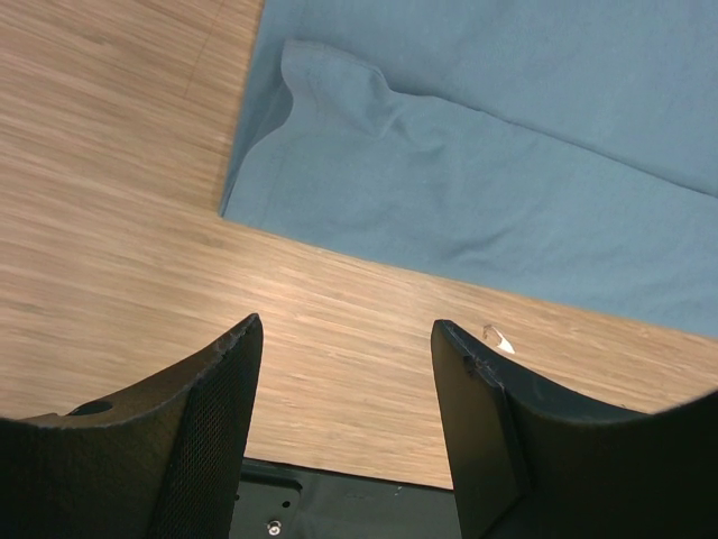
Query: what depth is the point at <294, 118> at
A. 274 mm B. 150 mm
Result: A
Query: Of the point at <522, 294> and the point at <459, 445>, which sits deeper in the scene?
A. the point at <522, 294> B. the point at <459, 445>
Result: A
Query: Would you say the point at <522, 153> lies more than 200 mm from where the camera is?
A. No B. Yes
Result: B
Query: Of the point at <531, 385> and the point at <305, 381>, which one is farther from the camera?
A. the point at <305, 381> B. the point at <531, 385>
Result: A
